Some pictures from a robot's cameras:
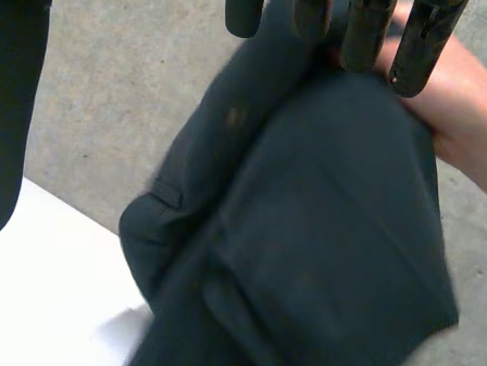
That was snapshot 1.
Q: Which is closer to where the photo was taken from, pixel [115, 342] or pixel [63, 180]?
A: pixel [115, 342]
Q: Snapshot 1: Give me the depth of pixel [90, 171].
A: roughly 78.7 centimetres
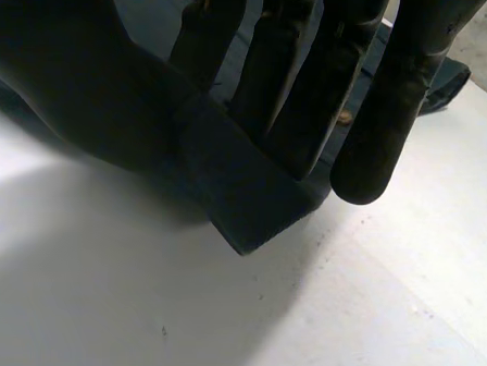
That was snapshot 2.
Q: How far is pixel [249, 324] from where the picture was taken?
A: roughly 12.8 centimetres
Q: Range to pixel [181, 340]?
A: roughly 11.4 centimetres
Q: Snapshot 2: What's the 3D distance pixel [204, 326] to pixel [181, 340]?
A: roughly 0.9 centimetres
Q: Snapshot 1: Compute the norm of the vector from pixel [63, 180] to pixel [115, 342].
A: roughly 41.4 centimetres
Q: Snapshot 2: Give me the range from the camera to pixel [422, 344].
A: roughly 15.7 centimetres
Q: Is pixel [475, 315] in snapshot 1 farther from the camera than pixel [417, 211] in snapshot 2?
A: yes
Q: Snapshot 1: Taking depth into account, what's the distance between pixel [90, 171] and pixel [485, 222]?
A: roughly 65.3 centimetres
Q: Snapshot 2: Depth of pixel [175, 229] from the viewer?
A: roughly 14.1 centimetres
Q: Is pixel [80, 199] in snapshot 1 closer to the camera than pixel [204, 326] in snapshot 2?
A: no
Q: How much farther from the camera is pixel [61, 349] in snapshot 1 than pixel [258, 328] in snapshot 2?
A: 31.4 centimetres
